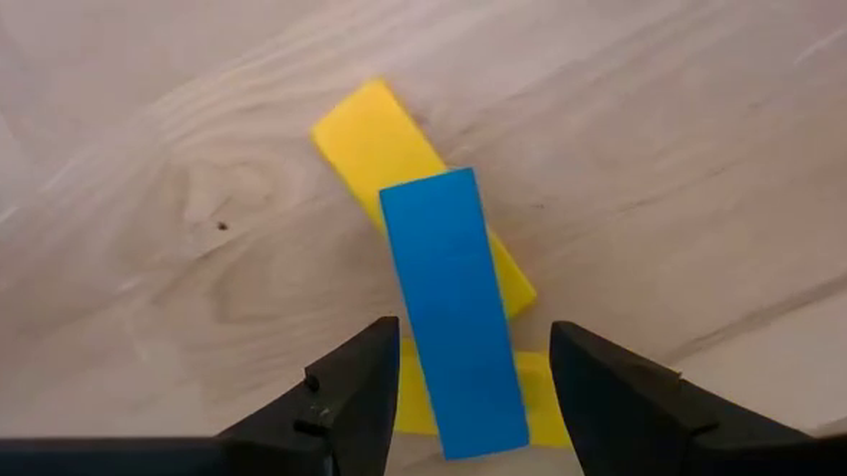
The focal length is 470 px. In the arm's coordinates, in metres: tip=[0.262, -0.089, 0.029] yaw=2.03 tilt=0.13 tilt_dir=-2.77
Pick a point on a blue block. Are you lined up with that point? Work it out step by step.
Blue block: at (453, 308)
Going straight down, the gripper lands at: (469, 330)
Gap right in the picture ≈ -0.005 m
Gap up in the picture ≈ 0.006 m
Picture right, in the arm's axes = (cos(yaw), sin(yaw)) = (cos(2.03), sin(2.03)) = (-0.443, 0.896)
Picture up, in the arm's axes = (-sin(yaw), cos(yaw)) = (-0.896, -0.443)
Move = gap right × picture right + gap up × picture up = -0.005 × (-0.443, 0.896) + 0.006 × (-0.896, -0.443) = (-0.003, -0.007) m
Goal = tip + move = (0.262, -0.089) + (-0.003, -0.007) = (0.259, -0.096) m
Distance to move = √((-0.003)² + (-0.007)²) = 0.008 m
Lined up (within 0.02 m)? 0.008 < 0.02, so yes
